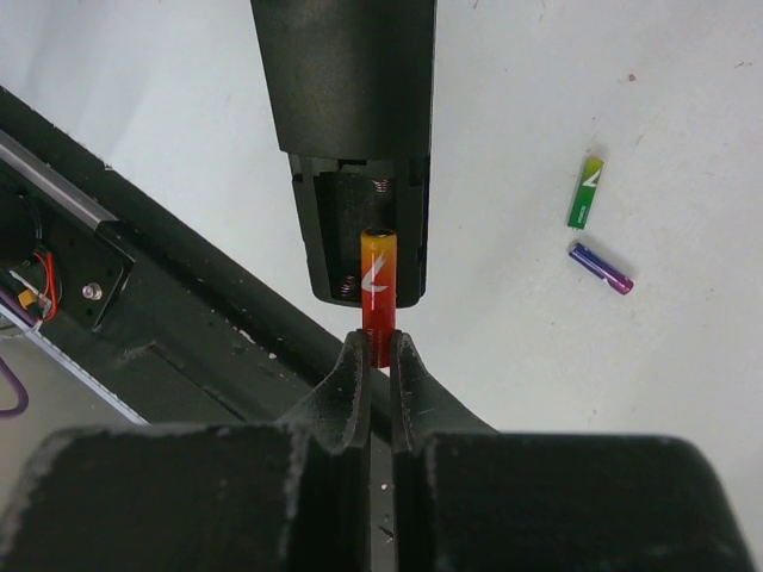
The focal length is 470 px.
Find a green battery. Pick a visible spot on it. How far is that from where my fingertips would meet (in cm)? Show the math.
Where the fingertips would meet: pixel (383, 341), depth ~ 14.9 cm
Green battery: pixel (591, 169), depth ~ 28.1 cm
Forward = object depth - fingertip depth = 28.1 - 14.9 = 13.2 cm
Right of the fingertips ~ 12.6 cm
Down from the fingertips ~ -8.9 cm
Distance = sqrt(forward**2 + right**2 + down**2) = sqrt(13.2**2 + 12.6**2 + (-8.9)**2) = 20.3 cm
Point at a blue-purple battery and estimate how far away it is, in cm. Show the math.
Pixel: (597, 267)
Opposite edges: (572, 247), (629, 290)
Size in pixels = sqrt((629 - 572)**2 + (290 - 247)**2) = 71 px
Real size ~ 4.3 cm
Distance from the camera = focal length * real size / size in pixels = 470 * 4.3 / 71 = 28.5 cm
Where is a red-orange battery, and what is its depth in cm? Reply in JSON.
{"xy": [377, 243], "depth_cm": 13.0}
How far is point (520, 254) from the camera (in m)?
0.306
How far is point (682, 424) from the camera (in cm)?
30.0
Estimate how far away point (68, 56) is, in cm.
35.1
